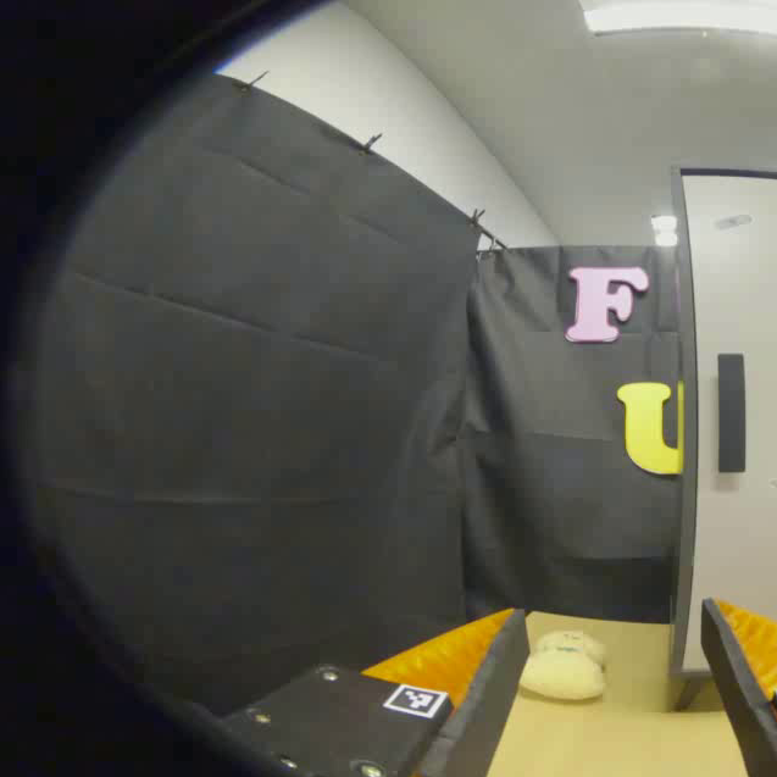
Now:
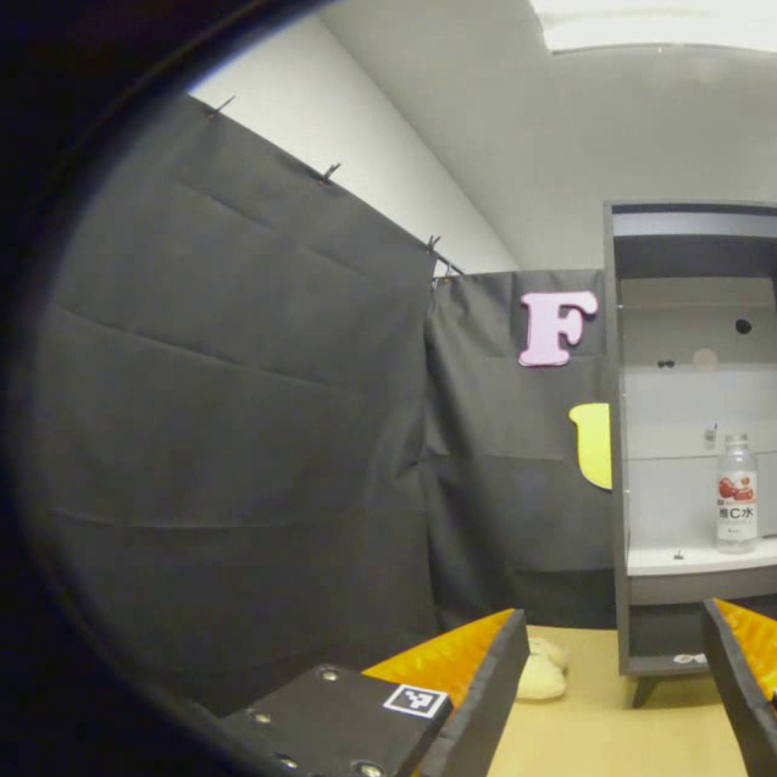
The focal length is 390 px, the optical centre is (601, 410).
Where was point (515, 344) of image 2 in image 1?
[562, 319]
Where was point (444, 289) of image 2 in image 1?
[488, 262]
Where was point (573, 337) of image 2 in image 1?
[623, 313]
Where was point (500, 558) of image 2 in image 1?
[539, 543]
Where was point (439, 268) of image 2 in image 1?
[483, 242]
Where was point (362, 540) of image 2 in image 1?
[391, 519]
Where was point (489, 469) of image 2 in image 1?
[531, 448]
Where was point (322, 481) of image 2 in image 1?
[350, 457]
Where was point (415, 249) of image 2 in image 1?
[458, 221]
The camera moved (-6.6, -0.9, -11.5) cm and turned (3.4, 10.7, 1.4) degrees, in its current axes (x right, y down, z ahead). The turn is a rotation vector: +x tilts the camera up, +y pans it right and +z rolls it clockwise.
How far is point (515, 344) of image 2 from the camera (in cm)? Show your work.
Match in image 1: (562, 319)
Lens distortion: too large to triangulate
Estimated depth ~ 146.0 cm
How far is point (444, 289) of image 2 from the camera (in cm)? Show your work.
Match in image 1: (488, 262)
Lens distortion: too large to triangulate
Estimated depth ~ 148.6 cm
